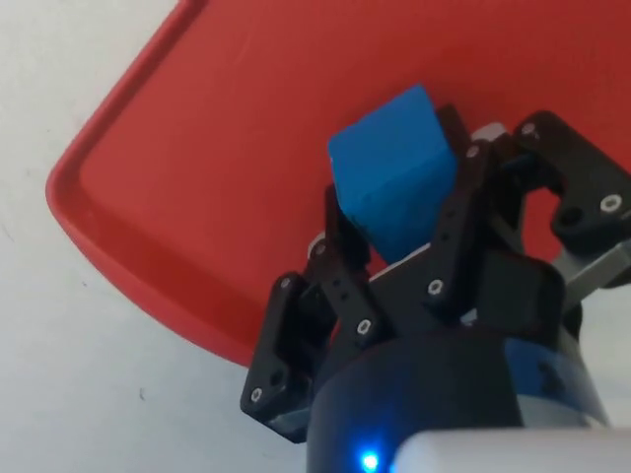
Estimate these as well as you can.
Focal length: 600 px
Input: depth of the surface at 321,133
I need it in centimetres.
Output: 31.7 cm
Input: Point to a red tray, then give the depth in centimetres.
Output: 228,139, 32.1 cm
